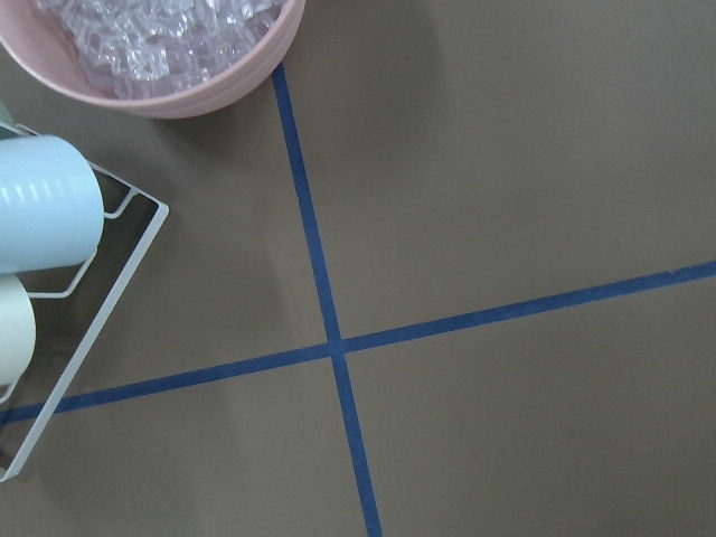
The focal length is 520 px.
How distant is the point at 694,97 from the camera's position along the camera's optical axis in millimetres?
361

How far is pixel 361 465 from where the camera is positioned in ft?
1.170

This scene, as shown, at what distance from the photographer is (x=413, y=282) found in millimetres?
363

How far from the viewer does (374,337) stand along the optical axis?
362 millimetres

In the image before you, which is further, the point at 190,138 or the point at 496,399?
the point at 190,138

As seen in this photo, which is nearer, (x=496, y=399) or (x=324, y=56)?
(x=496, y=399)

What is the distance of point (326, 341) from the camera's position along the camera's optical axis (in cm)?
36.4

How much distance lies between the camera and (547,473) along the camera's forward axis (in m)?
0.349

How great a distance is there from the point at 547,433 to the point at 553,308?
0.085m

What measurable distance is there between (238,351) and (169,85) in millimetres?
185

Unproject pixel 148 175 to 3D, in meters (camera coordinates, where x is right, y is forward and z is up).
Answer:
(-0.154, 0.380, 0.071)

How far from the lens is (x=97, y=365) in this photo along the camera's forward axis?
372 millimetres

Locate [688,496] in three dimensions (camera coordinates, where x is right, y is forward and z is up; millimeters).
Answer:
(219, 343, -149)

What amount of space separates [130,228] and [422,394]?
9.39 inches

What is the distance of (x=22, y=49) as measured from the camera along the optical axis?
302 mm

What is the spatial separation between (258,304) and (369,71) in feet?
0.611

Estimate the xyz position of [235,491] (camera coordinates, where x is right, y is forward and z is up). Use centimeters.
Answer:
(-8.5, 36.0, -15.3)

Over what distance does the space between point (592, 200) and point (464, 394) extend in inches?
6.31

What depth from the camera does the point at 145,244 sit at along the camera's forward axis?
0.373 m

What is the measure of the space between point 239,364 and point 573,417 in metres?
0.231
